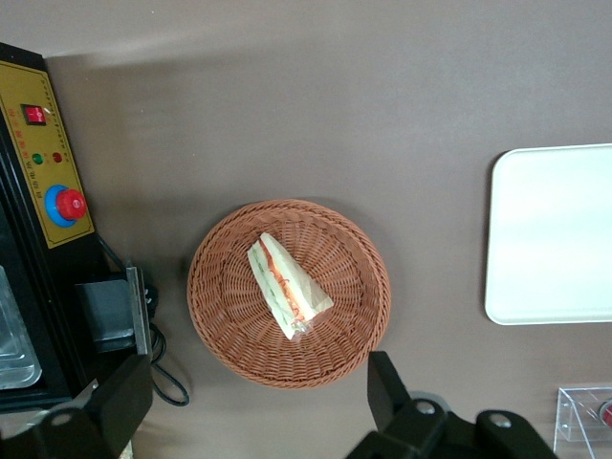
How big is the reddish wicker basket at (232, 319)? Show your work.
True size ≈ 28.8 cm
Opposite edges: (187, 294), (389, 294)
Apparent size = 389 − 187 = 202 px
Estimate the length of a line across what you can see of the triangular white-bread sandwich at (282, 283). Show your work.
True size ≈ 6.3 cm
Opposite edges: (266, 298), (300, 267)
Apparent size = √((300 − 266)² + (298 − 267)²) = 46 px
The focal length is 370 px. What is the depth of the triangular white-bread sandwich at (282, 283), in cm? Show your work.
Distance from the camera = focal length × true size ÷ apparent size = 370 × 6.3 ÷ 46 = 50.7 cm
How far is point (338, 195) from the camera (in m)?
0.544
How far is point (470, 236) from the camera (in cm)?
54.7
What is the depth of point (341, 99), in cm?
51.0
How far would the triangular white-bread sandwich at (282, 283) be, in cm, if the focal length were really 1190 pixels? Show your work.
Distance from the camera = focal length × true size ÷ apparent size = 1190 × 6.3 ÷ 46 = 163.0 cm
